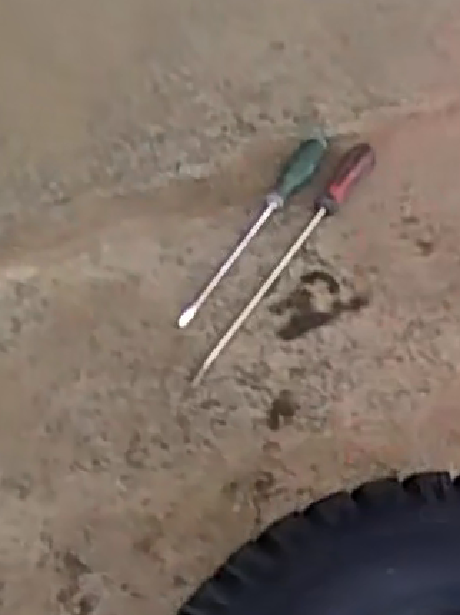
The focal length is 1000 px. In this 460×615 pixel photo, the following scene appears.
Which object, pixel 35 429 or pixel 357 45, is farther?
pixel 357 45

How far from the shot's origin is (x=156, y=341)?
1052 millimetres

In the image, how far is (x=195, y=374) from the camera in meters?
1.015

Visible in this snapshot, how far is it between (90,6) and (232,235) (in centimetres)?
39.4

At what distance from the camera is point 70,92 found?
1217mm

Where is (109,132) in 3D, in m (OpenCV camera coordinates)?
(-0.148, -0.215, 1.212)

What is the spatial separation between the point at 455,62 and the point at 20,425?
0.770 m

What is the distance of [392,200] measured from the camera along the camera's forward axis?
1.195 metres

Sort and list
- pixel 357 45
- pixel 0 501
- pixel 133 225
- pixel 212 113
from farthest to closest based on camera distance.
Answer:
pixel 357 45
pixel 212 113
pixel 133 225
pixel 0 501

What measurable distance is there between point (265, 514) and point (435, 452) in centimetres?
18.5

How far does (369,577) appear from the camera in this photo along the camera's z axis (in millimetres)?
742

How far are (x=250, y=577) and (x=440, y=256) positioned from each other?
0.527 metres

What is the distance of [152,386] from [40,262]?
20.9 cm

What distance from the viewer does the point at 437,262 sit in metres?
1.143

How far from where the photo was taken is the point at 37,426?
0.977 metres

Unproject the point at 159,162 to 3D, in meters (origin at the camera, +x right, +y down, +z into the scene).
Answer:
(-0.084, -0.172, 1.175)

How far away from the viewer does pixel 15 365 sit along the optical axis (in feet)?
3.368

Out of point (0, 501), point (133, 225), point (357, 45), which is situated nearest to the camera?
point (0, 501)

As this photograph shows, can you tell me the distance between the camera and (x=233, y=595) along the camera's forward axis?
734 millimetres

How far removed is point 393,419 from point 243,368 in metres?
0.160

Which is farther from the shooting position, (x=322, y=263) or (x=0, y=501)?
(x=322, y=263)

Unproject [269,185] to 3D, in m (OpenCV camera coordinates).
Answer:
(0.048, -0.151, 1.220)
